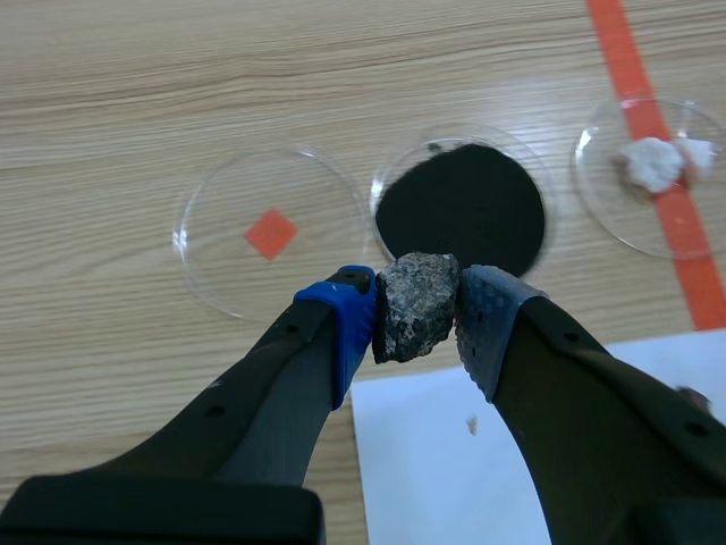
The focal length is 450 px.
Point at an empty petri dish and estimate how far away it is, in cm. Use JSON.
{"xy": [273, 233], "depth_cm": 21.5}
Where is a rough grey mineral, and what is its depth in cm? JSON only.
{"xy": [419, 293], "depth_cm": 13.1}
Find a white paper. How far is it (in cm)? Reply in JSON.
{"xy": [454, 455], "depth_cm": 18.8}
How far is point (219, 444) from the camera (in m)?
0.070
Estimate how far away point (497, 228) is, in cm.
21.3
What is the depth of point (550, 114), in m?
0.236
